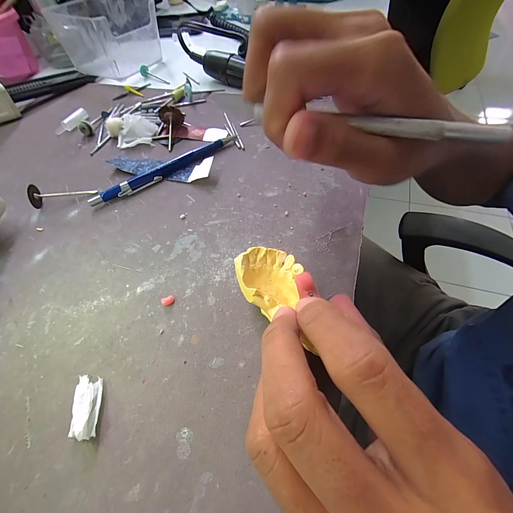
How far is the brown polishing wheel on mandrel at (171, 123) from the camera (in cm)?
24.6
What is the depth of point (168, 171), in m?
0.218
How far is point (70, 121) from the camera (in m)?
0.271
